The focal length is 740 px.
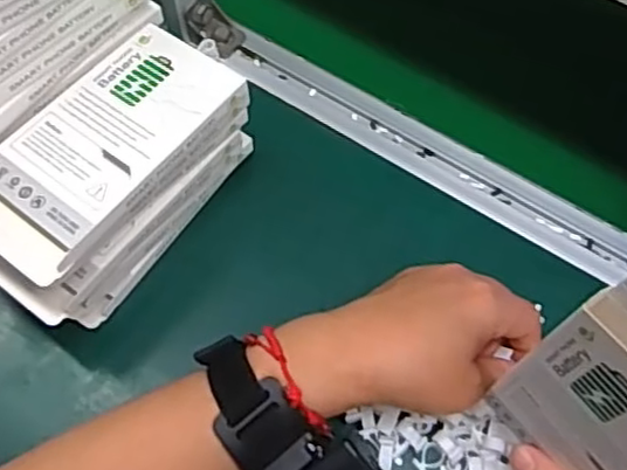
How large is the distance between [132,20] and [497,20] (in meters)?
0.348

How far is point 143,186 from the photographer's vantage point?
0.390 metres

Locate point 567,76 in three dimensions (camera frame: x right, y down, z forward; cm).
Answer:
(21.3, -13.3, 59.8)

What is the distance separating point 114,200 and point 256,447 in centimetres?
14.0

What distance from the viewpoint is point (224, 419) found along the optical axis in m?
0.354

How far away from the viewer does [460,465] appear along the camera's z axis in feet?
1.358

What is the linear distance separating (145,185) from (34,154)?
6.3 cm

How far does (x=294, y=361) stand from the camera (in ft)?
1.182

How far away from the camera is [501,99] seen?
25.46 inches

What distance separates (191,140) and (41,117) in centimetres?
8.3

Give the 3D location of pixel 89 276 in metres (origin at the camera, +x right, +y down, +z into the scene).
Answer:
(-0.121, 0.020, 0.412)

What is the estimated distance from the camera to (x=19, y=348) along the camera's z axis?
0.449 meters

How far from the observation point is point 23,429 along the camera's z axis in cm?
43.0

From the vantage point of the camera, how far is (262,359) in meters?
0.365

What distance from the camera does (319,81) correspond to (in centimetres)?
54.8

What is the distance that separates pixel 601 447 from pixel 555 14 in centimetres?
39.7

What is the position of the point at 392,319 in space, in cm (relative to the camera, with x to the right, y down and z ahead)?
(4.0, 4.0, 37.4)

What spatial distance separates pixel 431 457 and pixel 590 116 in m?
0.315
